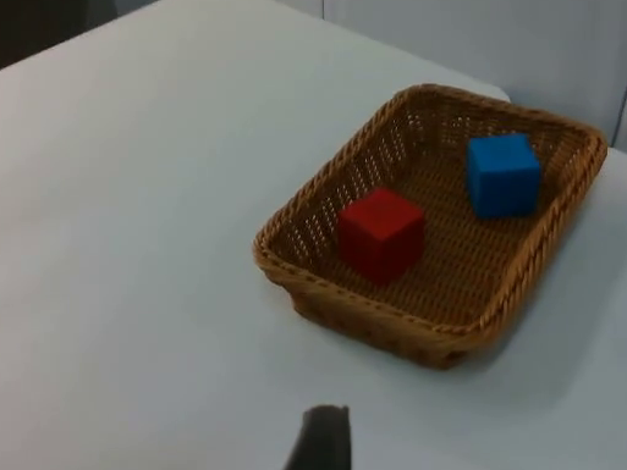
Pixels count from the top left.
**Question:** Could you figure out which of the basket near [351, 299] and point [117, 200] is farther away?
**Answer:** Point [117, 200].

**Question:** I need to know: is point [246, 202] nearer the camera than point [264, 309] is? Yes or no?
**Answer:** No.

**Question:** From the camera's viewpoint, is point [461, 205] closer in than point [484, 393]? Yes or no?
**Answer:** No.

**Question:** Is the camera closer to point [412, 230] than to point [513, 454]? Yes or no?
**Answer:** No.

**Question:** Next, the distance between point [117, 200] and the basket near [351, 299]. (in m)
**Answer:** 0.298 m.

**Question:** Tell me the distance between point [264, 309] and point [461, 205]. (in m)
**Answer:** 0.203 m.

